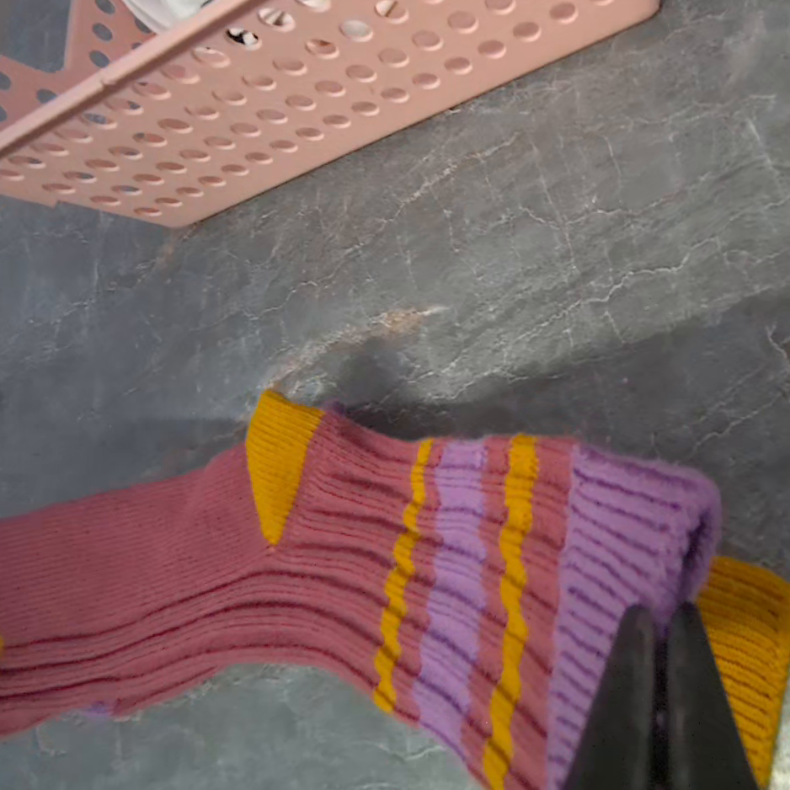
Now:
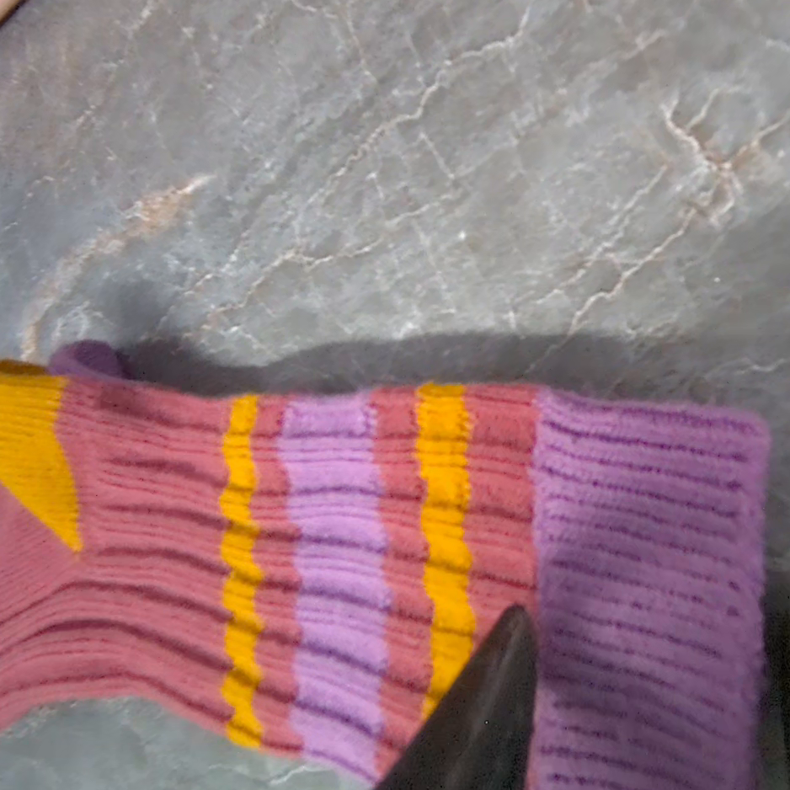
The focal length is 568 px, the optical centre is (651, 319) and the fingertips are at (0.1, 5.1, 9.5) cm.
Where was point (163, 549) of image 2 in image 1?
[352, 546]
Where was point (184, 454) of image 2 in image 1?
[386, 478]
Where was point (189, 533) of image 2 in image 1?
[376, 534]
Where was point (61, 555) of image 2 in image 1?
[256, 546]
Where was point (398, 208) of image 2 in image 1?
[582, 355]
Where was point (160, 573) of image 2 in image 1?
[345, 565]
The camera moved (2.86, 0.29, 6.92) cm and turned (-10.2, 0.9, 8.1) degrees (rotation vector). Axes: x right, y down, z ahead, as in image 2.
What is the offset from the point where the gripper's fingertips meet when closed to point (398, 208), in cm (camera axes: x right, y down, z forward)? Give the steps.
Same point in image 1: (582, 355)
Lens distortion: small
Without the rotation = (582, 355) rotated by (10.2, -0.9, -8.1) degrees = (571, 264)
Parallax in x = 571 - 398 = 173 px
Pixels from centre = 571 - 651 = -80 px
Depth = (focal length * move right - pixels from centre * move ahead) / parallax = (568 * 2.86 - (-80) * 6.92) / 173 = (1624.48 - (-553.6)) / 173 = 2178.08 / 173 = 12.6 cm
Right of the camera = (x - centre x) * depth / focal length = (398 - 651) * 12.6 / 568 = -5.6 cm
Down from the camera = (y - centre y) * depth / focal length = (208 - 319) * 12.6 / 568 = -2.5 cm
From the fingertips = (right, down, depth) - fingertips = (-5.6, -2.5, 12.6) - (0.1, 5.1, 9.5) = (-5.7, -7.6, 3.1) cm
Between the fingers? no
